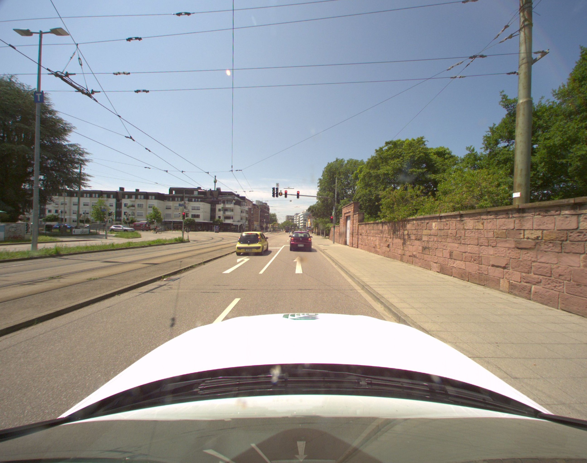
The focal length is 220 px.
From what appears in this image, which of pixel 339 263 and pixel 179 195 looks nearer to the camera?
pixel 339 263

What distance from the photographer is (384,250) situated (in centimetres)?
1197

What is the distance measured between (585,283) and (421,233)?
481cm

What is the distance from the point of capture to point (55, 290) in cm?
518

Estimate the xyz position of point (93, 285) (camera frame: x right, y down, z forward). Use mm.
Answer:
(-5210, 1395, 5603)

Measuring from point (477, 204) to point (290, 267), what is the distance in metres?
7.18

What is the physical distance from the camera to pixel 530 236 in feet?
14.6

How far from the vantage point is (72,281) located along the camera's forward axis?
594cm

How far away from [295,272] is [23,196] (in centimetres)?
4089

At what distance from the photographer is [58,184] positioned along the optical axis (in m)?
29.3

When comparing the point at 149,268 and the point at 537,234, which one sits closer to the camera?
the point at 537,234

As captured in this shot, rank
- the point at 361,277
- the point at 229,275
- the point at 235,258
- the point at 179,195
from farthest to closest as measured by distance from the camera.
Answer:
the point at 179,195 → the point at 235,258 → the point at 229,275 → the point at 361,277

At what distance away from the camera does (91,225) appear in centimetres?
7196

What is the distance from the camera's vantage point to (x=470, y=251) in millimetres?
5969

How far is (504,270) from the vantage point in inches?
196

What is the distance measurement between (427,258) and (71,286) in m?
10.9

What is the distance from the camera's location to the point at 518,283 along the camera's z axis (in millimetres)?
4639

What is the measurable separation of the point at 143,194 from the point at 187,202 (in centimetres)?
1351

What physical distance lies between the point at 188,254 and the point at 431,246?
12359 mm

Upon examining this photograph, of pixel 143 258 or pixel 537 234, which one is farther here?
pixel 143 258

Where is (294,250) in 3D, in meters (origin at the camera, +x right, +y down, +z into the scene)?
(-0.23, 1.49, 16.31)

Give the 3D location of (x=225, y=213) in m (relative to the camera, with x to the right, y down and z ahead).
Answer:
(-26.15, -5.85, 79.90)

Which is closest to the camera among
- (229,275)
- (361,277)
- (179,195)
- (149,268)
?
(361,277)
